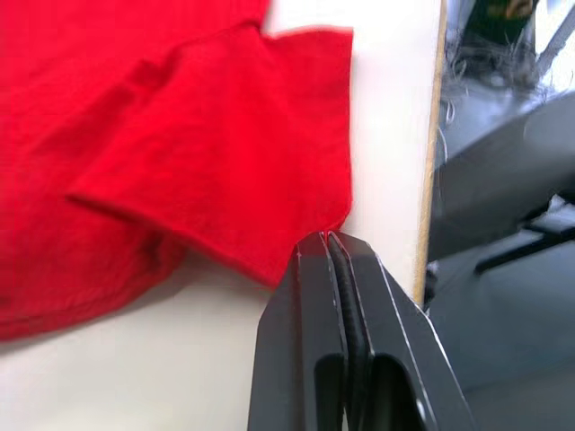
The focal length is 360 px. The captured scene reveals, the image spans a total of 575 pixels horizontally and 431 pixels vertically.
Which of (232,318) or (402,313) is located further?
(232,318)

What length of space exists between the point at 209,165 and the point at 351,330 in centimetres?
7.3

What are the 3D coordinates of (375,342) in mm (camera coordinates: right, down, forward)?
(14, 21, 57)

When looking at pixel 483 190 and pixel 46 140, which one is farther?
pixel 483 190

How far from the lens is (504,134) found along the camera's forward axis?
12.91 inches

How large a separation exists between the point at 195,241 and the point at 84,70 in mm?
105

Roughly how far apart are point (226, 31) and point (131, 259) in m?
0.11

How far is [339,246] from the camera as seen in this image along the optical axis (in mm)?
78

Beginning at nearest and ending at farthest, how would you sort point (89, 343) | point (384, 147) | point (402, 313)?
point (402, 313) < point (89, 343) < point (384, 147)

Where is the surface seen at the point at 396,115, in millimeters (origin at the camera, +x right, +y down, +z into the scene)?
(46, -42, 149)

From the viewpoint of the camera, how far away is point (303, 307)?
6.3 cm

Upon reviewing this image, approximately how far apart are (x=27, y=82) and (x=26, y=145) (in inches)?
1.48

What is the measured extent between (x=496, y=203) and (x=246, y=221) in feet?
1.00

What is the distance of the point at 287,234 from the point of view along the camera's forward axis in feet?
0.34

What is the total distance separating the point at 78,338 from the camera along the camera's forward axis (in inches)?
3.80

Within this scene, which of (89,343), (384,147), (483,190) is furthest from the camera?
(483,190)

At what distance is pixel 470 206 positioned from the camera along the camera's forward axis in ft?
1.12

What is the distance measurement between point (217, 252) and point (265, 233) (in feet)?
0.05

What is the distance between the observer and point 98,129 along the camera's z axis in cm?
12.9

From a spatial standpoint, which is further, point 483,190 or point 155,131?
point 483,190

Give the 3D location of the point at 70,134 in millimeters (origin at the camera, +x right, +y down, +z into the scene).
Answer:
(-78, -30, 127)

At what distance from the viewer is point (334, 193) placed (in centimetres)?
11.4

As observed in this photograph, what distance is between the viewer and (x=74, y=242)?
10.3 cm
